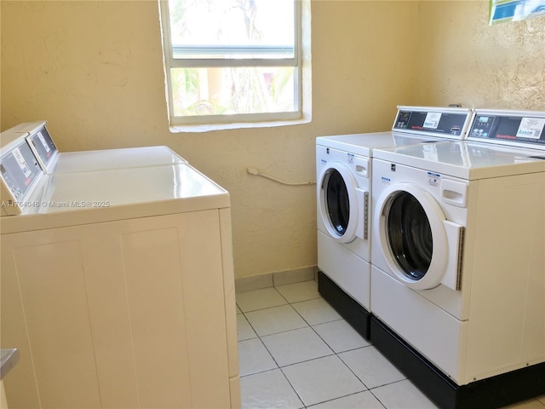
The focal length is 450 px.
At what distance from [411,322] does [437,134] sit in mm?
1073

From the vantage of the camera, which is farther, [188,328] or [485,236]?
[485,236]

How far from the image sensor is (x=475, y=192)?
5.35 feet

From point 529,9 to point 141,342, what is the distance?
2.36 meters

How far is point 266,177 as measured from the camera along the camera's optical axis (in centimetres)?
299

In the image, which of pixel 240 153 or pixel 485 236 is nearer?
pixel 485 236

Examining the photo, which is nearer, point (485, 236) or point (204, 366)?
point (204, 366)

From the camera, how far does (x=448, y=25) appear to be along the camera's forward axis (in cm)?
284

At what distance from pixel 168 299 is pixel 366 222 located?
1268mm

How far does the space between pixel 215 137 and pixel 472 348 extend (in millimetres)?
1832

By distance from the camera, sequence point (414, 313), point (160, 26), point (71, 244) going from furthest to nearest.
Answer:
point (160, 26) > point (414, 313) > point (71, 244)

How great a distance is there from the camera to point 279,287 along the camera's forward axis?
10.4 ft

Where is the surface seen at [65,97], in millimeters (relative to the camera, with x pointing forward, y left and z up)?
(2506, 1145, 590)

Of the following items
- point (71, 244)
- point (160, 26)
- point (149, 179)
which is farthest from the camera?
point (160, 26)

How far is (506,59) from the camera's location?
2457 mm

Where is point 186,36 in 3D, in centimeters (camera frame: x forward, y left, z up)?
(282, 54, 105)

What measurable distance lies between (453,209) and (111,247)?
3.99 ft

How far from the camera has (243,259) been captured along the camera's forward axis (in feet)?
10.1

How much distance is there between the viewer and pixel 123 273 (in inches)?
50.6

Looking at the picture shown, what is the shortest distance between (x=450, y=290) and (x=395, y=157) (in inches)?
24.6

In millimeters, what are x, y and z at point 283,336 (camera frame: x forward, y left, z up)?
(2539, -60, -741)

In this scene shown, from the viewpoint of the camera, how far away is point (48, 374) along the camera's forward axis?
1277mm

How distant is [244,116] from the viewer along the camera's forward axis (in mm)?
3018
